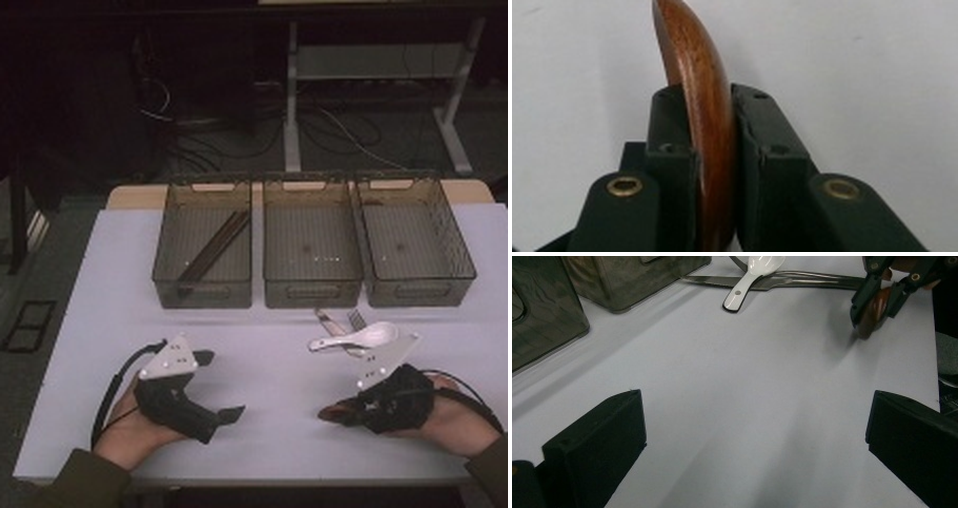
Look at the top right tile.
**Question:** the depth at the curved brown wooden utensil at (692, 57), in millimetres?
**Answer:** 88 mm.

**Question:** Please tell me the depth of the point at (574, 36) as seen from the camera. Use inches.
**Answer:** 5.2 in.

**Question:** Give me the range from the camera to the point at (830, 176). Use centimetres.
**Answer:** 7.7 cm.

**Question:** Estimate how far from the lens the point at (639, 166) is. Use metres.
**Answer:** 0.081 m.

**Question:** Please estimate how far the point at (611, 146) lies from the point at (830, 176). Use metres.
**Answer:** 0.069 m.

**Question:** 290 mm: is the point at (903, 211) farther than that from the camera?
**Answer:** No.

